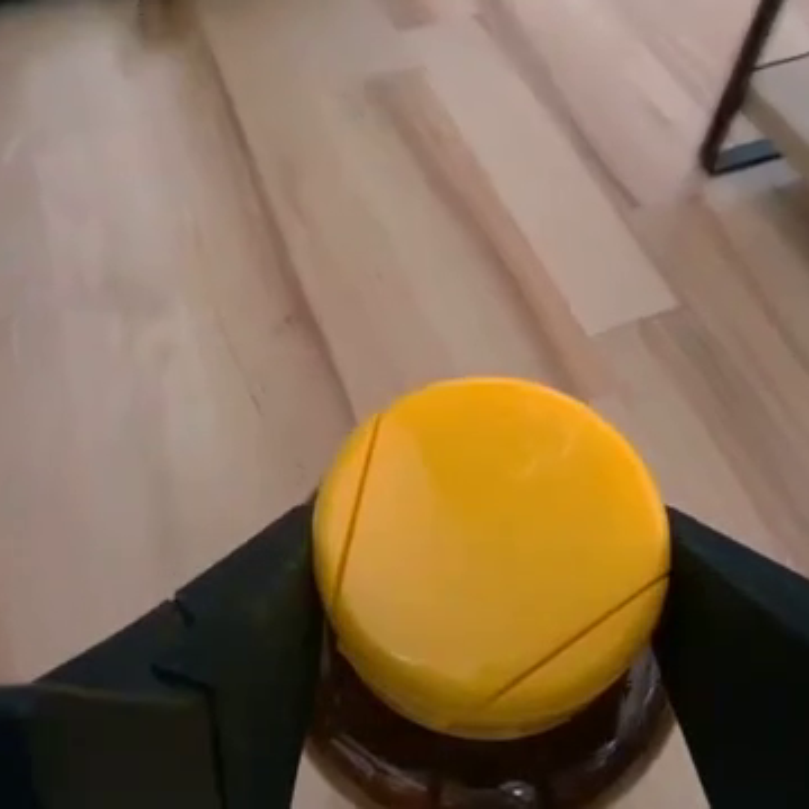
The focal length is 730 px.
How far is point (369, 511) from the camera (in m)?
0.095
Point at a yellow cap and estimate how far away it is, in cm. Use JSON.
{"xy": [488, 520], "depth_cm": 9.5}
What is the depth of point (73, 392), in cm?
26.8
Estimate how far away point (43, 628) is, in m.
0.225
